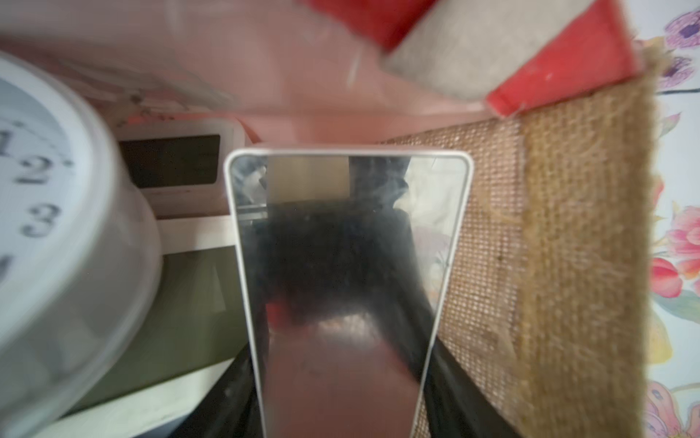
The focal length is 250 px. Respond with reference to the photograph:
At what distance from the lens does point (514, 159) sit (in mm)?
77

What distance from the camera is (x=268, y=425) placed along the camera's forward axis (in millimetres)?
82

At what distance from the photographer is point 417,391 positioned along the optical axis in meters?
0.09

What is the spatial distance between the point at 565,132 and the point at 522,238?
3.1 centimetres

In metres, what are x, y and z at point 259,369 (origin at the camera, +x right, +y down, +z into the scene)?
(-0.026, 0.047, 0.077)

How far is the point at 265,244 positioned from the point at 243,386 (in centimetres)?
4.5

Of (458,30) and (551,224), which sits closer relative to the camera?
(458,30)

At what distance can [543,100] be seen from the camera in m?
0.07

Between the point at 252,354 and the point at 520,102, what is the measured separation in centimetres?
10.4

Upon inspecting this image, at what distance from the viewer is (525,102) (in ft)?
0.22

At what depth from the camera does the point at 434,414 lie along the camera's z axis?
0.08 metres

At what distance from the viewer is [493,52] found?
0.05 meters

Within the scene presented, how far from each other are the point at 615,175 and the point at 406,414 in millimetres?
94

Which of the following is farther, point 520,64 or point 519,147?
point 519,147

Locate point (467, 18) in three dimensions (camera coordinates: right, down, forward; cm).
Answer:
(2.5, -3.6, 4.9)

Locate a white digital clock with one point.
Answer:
(170, 162)

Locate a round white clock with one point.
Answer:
[46,227]

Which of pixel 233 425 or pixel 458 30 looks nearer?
pixel 458 30

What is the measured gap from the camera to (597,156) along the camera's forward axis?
61 mm
